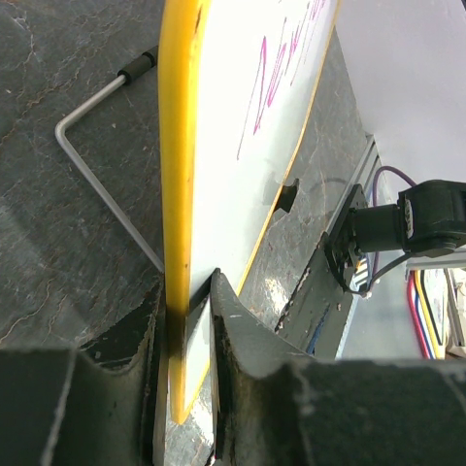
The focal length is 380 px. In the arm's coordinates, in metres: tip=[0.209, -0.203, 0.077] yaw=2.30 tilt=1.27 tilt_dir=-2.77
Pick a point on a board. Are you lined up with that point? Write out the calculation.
Board: at (240, 65)
Spot straight below the gripper: (83, 295)
Gap right in the picture: about -0.047 m (measured parallel to the ground, though from here the point appears right of the landing spot)
Gap up in the picture: about 0.042 m
Picture right, in the arm's axes = (cos(yaw), sin(yaw)) = (cos(2.30), sin(2.30)) = (-0.666, 0.746)
Picture up, in the arm's axes = (-sin(yaw), cos(yaw)) = (-0.746, -0.666)
Move = gap right * picture right + gap up * picture up = -0.047 * (-0.666, 0.746) + 0.042 * (-0.746, -0.666) = (0.000, -0.063) m
Goal = tip + move = (0.209, -0.203) + (0.000, -0.063) = (0.209, -0.266) m
Distance to move = sqrt(0.000^2 + (-0.063)^2) = 0.063 m
Lined up (within 0.02 m)? 0.063 >= 0.02, so no
